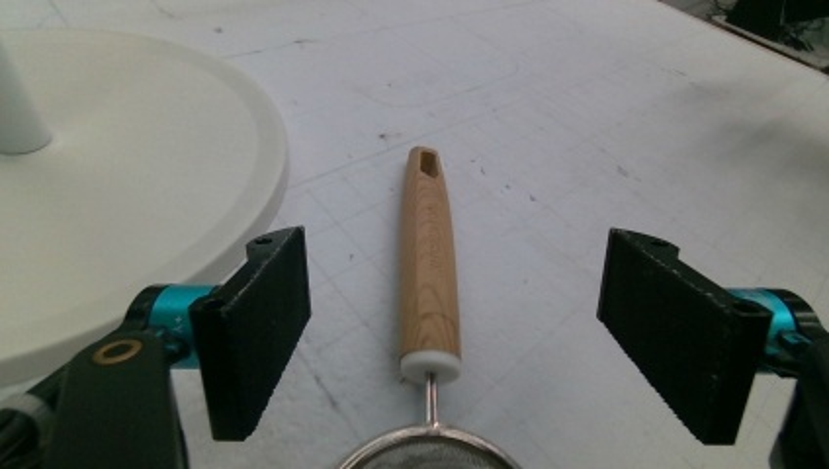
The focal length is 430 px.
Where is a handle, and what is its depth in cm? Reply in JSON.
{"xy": [431, 321], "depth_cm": 14.2}
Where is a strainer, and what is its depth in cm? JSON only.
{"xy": [431, 444], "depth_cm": 12.5}
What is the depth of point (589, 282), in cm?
19.3
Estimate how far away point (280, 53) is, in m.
0.285
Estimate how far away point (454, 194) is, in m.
0.219
